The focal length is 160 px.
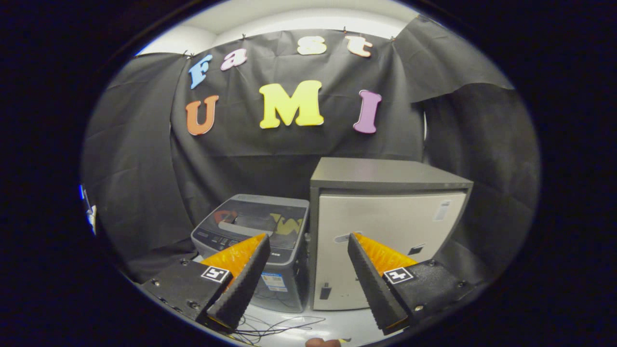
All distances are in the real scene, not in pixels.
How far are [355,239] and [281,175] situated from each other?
17.60 inches

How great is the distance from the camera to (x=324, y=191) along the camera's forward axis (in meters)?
0.225

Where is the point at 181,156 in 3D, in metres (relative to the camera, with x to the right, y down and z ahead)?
(-0.666, -0.106, 0.561)

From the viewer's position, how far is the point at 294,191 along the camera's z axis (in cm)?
55.7

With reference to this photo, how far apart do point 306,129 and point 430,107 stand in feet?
1.729

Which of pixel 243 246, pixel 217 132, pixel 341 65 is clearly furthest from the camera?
pixel 217 132

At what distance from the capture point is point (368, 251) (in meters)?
0.107

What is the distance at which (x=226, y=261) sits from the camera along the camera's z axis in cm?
8.1

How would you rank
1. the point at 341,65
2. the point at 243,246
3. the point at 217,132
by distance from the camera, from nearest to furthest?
the point at 243,246 < the point at 341,65 < the point at 217,132

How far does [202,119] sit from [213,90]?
0.509ft

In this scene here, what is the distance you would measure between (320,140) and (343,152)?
0.307 ft

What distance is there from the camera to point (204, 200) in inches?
23.39

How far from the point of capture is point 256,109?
482 millimetres

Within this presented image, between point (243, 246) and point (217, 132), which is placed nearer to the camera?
point (243, 246)

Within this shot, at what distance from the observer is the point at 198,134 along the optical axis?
0.519 meters

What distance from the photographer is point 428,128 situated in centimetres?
45.9

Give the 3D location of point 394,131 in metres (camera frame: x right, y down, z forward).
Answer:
(0.293, -0.180, 0.482)

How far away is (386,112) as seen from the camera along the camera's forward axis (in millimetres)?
463

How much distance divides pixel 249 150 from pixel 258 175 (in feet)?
0.373

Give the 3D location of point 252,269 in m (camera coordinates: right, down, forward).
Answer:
(-0.043, 0.077, 0.084)

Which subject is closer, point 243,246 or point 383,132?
point 243,246

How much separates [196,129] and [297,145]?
1.580 feet

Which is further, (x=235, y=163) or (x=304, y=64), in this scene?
(x=235, y=163)
